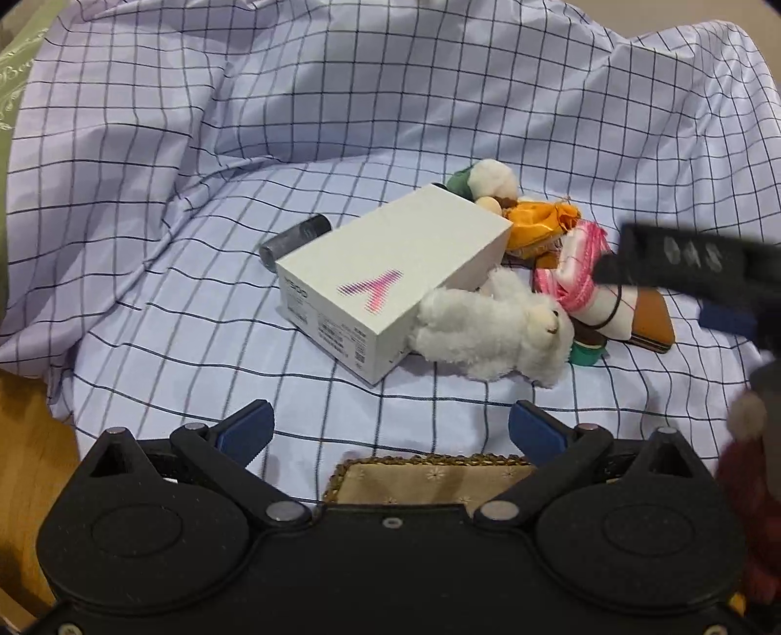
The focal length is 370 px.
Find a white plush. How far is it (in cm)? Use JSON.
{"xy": [497, 329], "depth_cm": 21.8}
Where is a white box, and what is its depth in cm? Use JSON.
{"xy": [354, 287], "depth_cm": 21.9}
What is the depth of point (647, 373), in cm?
24.6
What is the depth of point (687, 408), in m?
0.239
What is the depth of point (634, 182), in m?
0.399
